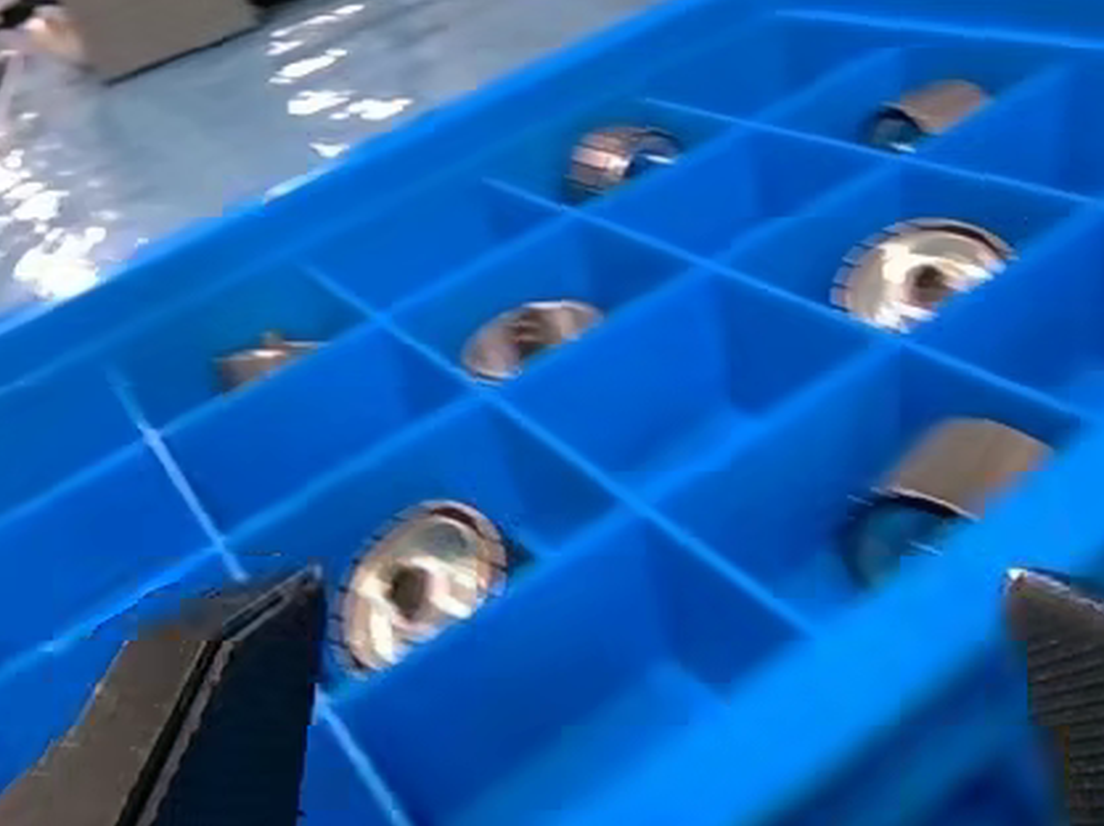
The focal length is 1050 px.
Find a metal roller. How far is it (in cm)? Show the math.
Pixel: (965, 461)
Endpoints: (845, 559), (1010, 427)
Span in the image = sqrt((1010 - 845)**2 + (559 - 427)**2) = 211 px
Actual span ~ 3.4 cm
Depth = focal length * actual span / span in the image = 1050 * 3.4 / 211 = 16.9 cm
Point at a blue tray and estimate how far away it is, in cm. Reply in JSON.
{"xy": [705, 792], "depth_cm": 10.3}
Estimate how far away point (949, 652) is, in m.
0.11
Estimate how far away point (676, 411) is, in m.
0.23
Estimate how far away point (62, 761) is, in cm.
6.6
